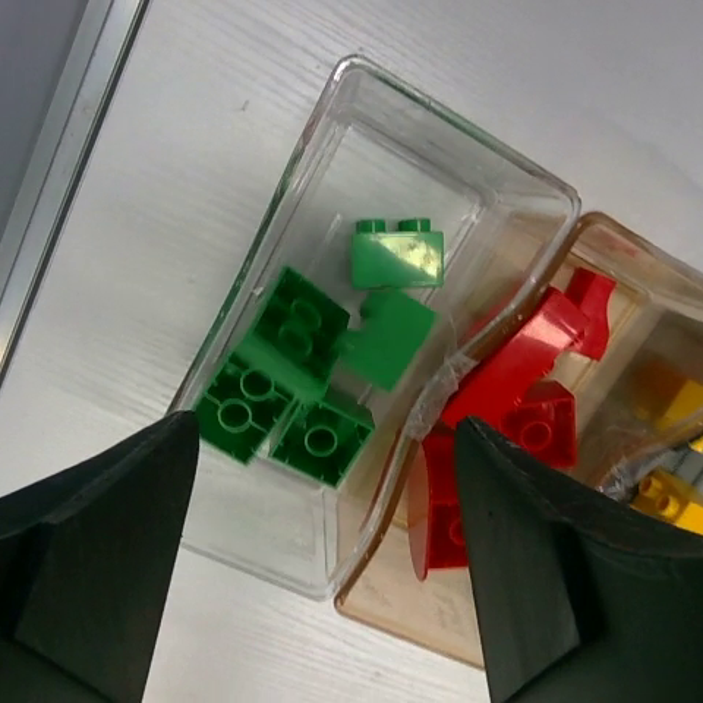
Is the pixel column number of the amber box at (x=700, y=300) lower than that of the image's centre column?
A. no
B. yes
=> A
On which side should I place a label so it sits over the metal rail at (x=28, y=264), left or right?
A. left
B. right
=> A
